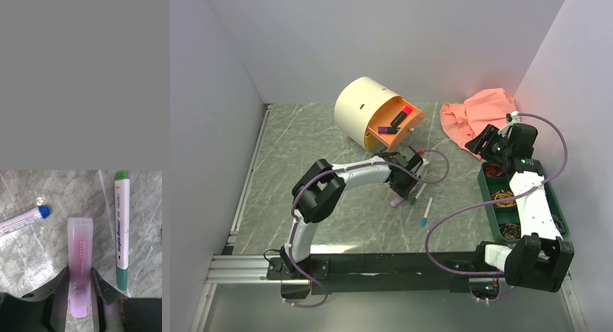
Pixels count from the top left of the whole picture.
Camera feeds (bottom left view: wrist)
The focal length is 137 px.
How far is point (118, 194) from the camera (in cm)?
12.0
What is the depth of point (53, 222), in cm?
13.0
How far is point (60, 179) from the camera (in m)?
0.116
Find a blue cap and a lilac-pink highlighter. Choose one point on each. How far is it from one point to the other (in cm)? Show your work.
Blue cap: pixel (44, 211), depth ≈ 11.6 cm
Lilac-pink highlighter: pixel (80, 253), depth ≈ 13.1 cm
Offset in the image plane ≈ 4.7 cm
Depth offset = 13.1 - 11.6 = 1.5 cm
Straight-line distance = √(offset in the image plane² + depth offset²) = √(4.7² + 1.5²) = 4.9 cm
